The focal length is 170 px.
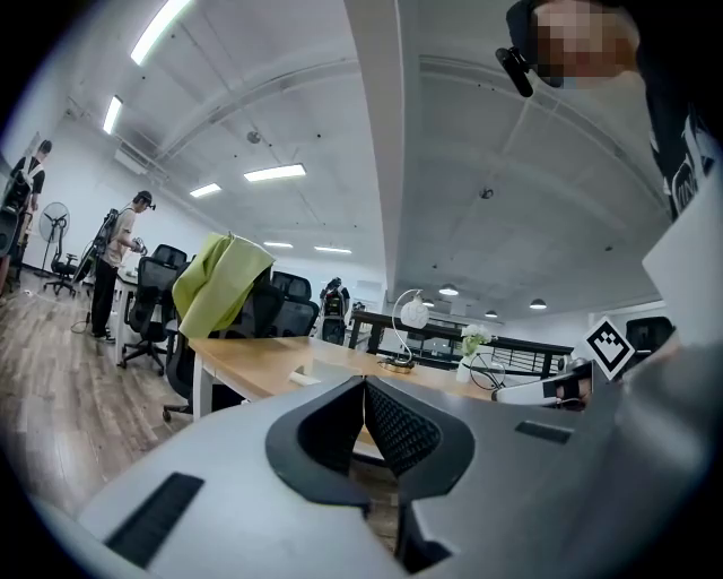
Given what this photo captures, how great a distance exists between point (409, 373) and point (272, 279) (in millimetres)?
1084

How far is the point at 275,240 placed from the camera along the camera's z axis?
229.09 inches

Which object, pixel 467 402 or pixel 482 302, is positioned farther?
pixel 482 302

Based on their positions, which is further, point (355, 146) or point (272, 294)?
point (355, 146)

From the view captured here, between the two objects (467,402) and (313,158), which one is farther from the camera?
(313,158)

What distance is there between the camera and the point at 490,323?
6.151m

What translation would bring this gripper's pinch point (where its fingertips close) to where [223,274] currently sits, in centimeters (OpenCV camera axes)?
(-54.2, -11.4, 44.8)

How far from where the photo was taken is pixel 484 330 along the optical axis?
708 mm

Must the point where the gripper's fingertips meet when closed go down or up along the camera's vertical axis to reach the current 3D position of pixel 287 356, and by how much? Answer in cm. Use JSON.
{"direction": "down", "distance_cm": 20.3}

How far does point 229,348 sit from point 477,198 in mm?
3701

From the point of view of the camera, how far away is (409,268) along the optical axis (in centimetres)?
550.9

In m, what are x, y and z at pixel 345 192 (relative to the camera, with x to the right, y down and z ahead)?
(-0.354, -2.211, 3.572)

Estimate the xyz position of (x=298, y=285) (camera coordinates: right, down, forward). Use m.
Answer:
(-0.447, -0.031, 1.192)

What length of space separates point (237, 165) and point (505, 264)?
7260 mm

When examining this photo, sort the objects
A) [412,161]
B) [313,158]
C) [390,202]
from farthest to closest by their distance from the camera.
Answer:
[313,158], [412,161], [390,202]

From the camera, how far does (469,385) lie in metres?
0.643

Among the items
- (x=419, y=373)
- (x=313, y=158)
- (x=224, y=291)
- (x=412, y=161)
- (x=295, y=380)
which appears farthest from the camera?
(x=313, y=158)

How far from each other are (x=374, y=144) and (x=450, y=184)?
6.972 ft

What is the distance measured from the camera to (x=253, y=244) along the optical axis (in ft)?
2.236

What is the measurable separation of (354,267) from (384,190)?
15.259ft

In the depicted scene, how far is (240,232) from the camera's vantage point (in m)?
5.257

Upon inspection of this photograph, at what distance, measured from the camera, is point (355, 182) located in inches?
127.47

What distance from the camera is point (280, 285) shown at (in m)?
1.147

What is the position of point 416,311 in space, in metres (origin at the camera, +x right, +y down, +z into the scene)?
(0.250, 0.098, 0.742)

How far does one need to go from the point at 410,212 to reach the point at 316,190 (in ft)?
7.254

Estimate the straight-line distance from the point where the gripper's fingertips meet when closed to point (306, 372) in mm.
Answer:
469

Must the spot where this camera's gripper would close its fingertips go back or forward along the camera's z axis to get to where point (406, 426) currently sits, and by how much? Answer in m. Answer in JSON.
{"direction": "back", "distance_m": 0.047}
